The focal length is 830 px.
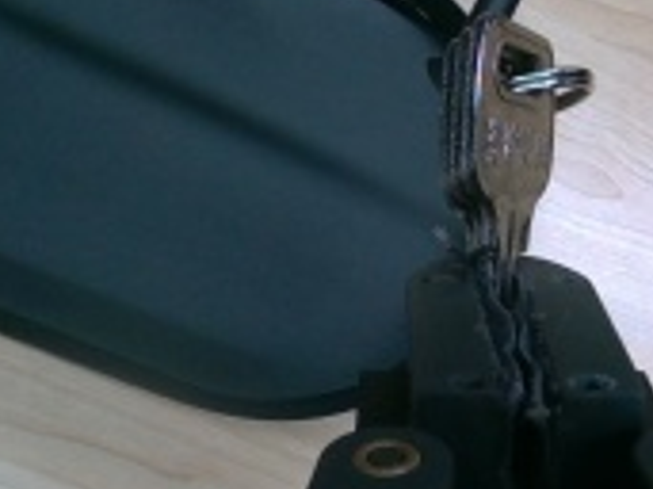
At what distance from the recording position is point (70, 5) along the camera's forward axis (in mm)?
285

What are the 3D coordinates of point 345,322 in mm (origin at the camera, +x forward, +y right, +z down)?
(287, 7, 27)

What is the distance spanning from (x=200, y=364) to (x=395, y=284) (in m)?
0.071

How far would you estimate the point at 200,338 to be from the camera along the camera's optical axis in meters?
0.284

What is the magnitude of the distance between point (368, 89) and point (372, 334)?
0.084m

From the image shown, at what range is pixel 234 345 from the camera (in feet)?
0.934

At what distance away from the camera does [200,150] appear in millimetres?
286

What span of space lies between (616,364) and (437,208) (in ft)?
0.684

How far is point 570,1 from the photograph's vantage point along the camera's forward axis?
0.293 m

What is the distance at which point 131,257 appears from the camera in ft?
0.932

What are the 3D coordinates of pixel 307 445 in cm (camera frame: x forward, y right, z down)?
(28.6, -0.6, 6.9)

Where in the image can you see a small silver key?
[498, 143]

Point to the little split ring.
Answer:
(555,78)

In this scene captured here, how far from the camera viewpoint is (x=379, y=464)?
74mm

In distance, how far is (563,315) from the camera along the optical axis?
94 millimetres

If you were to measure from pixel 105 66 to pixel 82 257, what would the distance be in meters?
0.063
